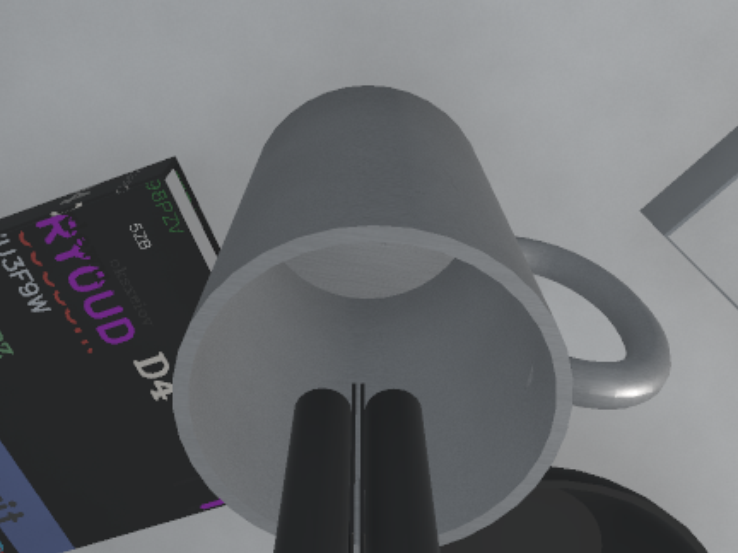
Q: depth of the mug seen at (393,314)
(Unit: millimetres)
A: 233mm
Q: In this picture, how far from the camera is the spot at pixel (111,38), in millimetres?
A: 208mm
Q: What depth would a depth sensor at the camera report for the spot at pixel (398,297), in millimetres?
A: 242mm
Q: What is the depth value of the spot at pixel (726,12), in millimetres?
A: 206mm
Q: Give me the direct distance from the mug seen at (393,314) to the spot at pixel (398,297). (Unit: millimetres)
A: 10mm
Q: Judging by depth only, is the spot at pixel (663,98) nearer to the viewer than the spot at pixel (40,523)?
A: yes
Q: Of the spot at pixel (668,388) and the spot at pixel (388,321), which one is farther from the camera?
A: the spot at pixel (668,388)
Q: Give an estimate of the distance between the spot at pixel (726,12) and the spot at pixel (663,98). (Unit: millimetres)
A: 29mm
